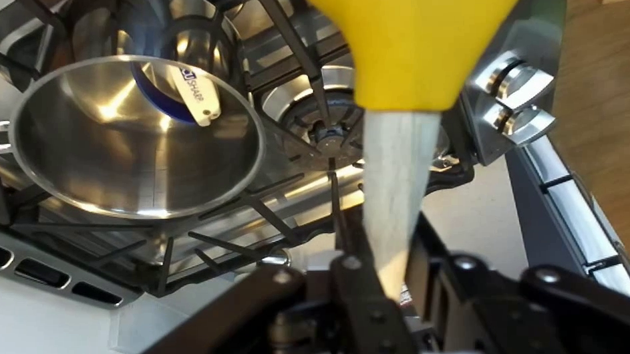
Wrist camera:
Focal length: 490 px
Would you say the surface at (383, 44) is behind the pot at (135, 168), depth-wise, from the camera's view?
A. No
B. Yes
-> A. No
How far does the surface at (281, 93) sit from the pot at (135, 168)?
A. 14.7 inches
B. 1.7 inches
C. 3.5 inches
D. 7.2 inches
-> D. 7.2 inches
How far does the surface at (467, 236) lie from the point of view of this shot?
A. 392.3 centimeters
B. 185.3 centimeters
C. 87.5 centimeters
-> C. 87.5 centimeters
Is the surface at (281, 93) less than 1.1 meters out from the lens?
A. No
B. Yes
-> B. Yes
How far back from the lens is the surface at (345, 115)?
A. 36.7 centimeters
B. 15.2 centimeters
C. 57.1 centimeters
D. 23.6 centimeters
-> C. 57.1 centimeters
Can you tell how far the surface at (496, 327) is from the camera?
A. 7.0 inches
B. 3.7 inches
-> B. 3.7 inches
